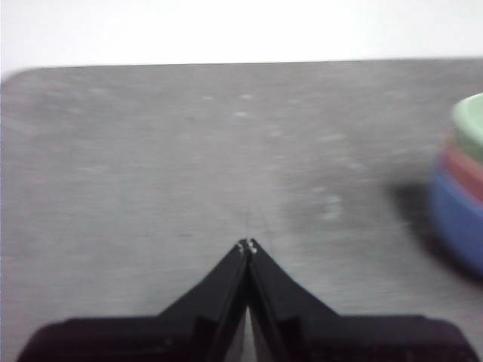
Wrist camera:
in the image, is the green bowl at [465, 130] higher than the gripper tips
yes

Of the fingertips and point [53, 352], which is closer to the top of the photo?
the fingertips

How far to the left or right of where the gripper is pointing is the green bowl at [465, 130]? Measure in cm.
15.3 right

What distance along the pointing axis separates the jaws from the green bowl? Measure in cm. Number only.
12.4

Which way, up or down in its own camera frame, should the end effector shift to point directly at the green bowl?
up

